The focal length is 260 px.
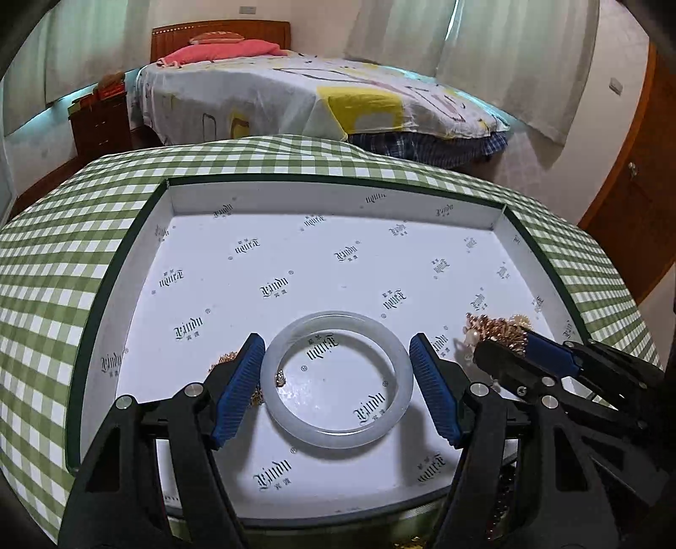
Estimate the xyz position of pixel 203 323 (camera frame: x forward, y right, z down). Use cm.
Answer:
(13.4, -7.8, 2.9)

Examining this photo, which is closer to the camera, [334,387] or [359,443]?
[359,443]

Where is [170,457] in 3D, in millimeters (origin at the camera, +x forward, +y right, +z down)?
(81, -81, 89)

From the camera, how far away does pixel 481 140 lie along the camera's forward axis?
37.07 inches

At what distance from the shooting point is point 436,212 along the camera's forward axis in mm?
230

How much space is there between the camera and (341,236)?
0.201 m

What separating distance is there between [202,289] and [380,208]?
15.7 centimetres

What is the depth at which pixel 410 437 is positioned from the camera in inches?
4.36

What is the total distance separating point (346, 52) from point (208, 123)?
169.6 centimetres

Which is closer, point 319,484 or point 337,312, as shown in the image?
point 319,484

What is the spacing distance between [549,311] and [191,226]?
0.316m

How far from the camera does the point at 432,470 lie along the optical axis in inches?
3.89

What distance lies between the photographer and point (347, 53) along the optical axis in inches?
59.67

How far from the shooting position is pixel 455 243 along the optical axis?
0.224 metres

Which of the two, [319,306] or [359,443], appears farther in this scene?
[319,306]

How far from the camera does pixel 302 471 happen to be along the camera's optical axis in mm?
93

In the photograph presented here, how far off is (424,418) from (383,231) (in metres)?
0.148
